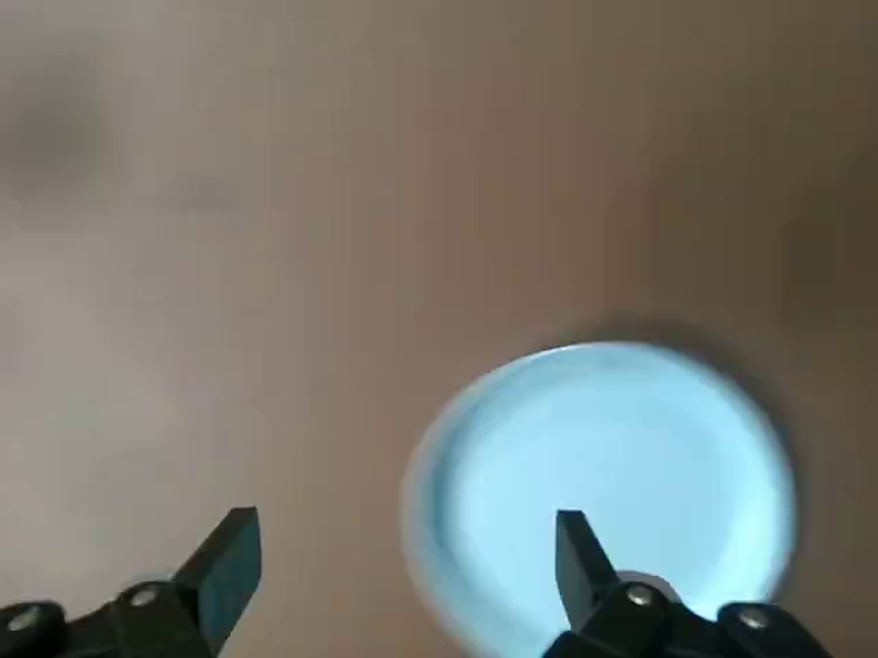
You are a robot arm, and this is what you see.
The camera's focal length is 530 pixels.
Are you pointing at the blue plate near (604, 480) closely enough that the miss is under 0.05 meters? no
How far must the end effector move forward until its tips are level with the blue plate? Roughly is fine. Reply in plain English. 0.13 meters in the pointing direction.
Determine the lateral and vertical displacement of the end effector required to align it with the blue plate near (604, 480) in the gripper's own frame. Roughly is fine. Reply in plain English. The gripper should go 0.10 meters to the right and 0.04 meters down.
